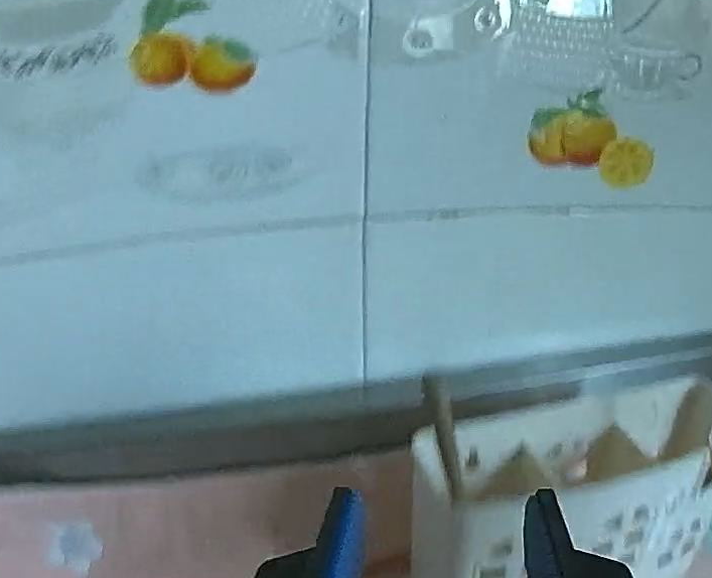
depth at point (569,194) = 14.9 inches
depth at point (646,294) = 16.7 inches
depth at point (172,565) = 14.0 inches
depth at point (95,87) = 11.5 inches
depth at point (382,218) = 14.1 inches
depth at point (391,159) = 13.6 inches
